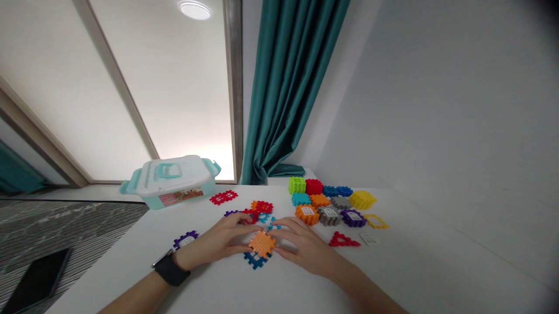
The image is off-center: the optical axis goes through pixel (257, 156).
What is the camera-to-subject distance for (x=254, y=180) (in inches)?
49.13

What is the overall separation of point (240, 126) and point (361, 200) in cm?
88.5

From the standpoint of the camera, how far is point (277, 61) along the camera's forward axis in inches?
25.90

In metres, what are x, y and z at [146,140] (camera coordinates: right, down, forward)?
(-0.930, -0.180, 1.138)

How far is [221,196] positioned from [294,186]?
0.266 metres

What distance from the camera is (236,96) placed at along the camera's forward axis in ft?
2.906

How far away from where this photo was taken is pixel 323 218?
38.7cm

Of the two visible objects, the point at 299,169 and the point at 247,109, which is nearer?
the point at 247,109

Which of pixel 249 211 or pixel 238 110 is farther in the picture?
pixel 238 110

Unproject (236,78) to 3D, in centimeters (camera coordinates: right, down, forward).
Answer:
(-13.1, -63.0, 82.2)

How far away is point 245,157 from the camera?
101.4 centimetres

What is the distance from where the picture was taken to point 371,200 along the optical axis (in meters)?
0.443

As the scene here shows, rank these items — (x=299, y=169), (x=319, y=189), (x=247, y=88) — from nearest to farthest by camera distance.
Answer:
(x=319, y=189), (x=247, y=88), (x=299, y=169)

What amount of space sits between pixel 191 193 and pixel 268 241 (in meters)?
0.299

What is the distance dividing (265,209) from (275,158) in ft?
2.308

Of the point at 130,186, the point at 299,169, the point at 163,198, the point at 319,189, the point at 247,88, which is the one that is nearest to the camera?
the point at 130,186

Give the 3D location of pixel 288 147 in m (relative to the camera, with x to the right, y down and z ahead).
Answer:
(0.225, -0.088, 1.002)

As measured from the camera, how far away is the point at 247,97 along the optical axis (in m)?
0.894

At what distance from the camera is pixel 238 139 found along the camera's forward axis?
1072mm

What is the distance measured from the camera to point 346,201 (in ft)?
1.514

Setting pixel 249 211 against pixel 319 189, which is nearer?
pixel 249 211

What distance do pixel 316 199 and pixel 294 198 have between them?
0.071 metres

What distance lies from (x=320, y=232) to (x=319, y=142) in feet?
3.050
